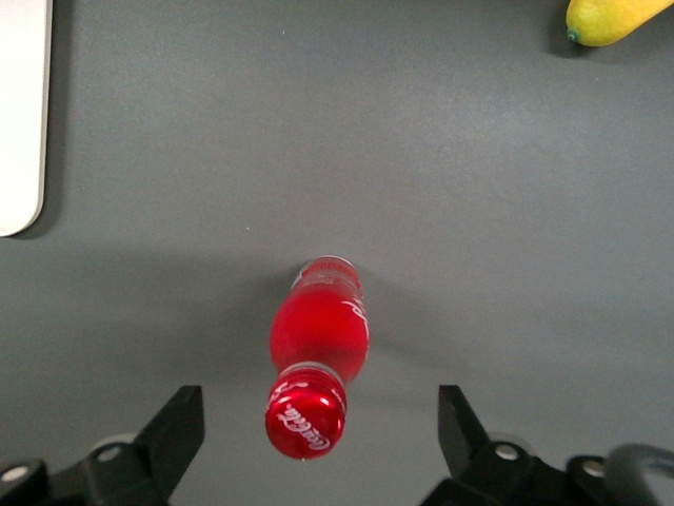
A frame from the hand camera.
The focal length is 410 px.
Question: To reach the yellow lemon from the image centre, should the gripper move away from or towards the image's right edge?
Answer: towards

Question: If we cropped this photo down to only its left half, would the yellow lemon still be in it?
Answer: no

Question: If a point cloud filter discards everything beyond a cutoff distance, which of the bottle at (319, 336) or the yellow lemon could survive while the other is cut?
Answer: the bottle

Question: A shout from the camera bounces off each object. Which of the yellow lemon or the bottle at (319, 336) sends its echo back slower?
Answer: the yellow lemon

